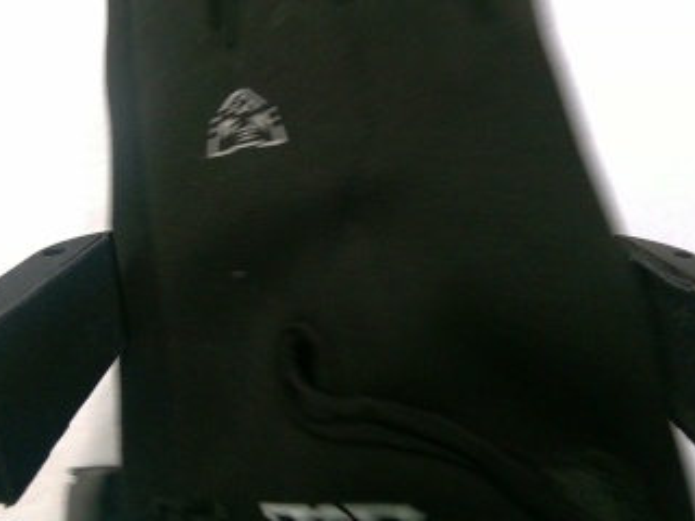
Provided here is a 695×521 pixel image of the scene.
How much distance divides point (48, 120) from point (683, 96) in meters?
0.178

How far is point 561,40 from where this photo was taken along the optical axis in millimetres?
135

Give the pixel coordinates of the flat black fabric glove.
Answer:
(357, 270)

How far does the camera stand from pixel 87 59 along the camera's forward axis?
0.434 feet

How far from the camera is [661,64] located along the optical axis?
138mm

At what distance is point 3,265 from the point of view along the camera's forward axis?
4.52 inches

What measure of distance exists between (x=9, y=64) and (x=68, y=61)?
0.017 meters

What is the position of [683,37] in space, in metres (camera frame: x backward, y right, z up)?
(-0.141, 0.098, 0.065)

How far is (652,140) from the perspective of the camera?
0.431ft

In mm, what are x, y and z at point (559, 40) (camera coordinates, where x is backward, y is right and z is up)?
(-135, 60, 62)

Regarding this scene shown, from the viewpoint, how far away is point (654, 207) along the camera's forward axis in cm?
12.6

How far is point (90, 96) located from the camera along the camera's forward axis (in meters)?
0.129

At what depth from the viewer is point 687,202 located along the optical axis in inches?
4.99

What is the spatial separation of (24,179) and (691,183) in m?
0.178
